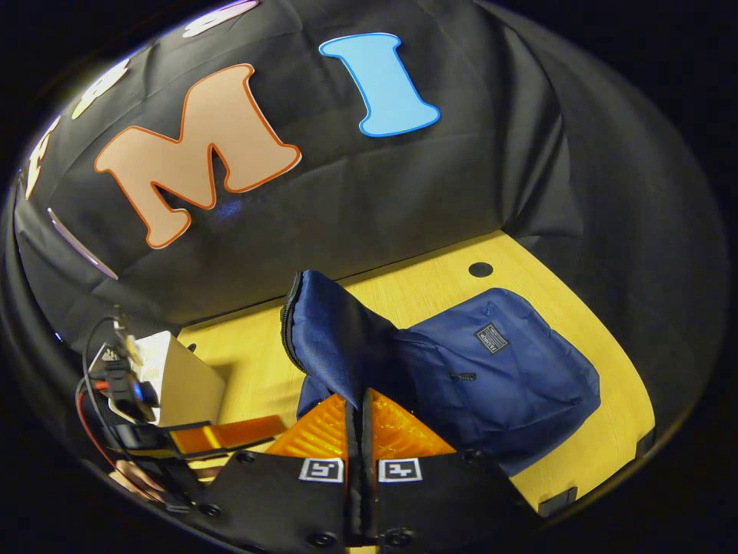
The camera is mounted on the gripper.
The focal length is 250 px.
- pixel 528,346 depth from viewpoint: 0.258 meters.
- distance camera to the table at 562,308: 0.318 meters.
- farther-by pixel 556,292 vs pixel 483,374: 0.095 meters.
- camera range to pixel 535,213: 0.477 meters.
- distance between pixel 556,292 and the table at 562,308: 0.043 meters.
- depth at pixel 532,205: 0.466 meters.
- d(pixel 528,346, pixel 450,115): 0.430 meters.
